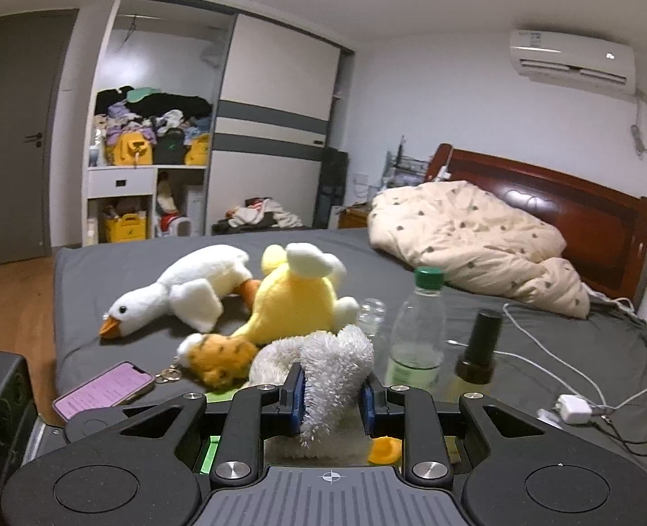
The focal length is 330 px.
Out of the surface at <188, 138> and the surface at <450, 16>, which one is the farther away? My answer is the surface at <188, 138>.
Out of the surface at <373, 47> and the surface at <478, 209>, which one is the farther away? My answer is the surface at <373, 47>.
Out of the surface at <317, 65> and the surface at <452, 101>, which one is the farther away? My answer is the surface at <317, 65>.
From this vantage point, how far off is the surface at <331, 16>? Close to 2.00m.
How far apart are the surface at <478, 209> and the surface at <317, 65> in real space, point to point? Around 2.17m.
how far between the surface at <452, 101> and the surface at <373, 47> Close to 0.89m.
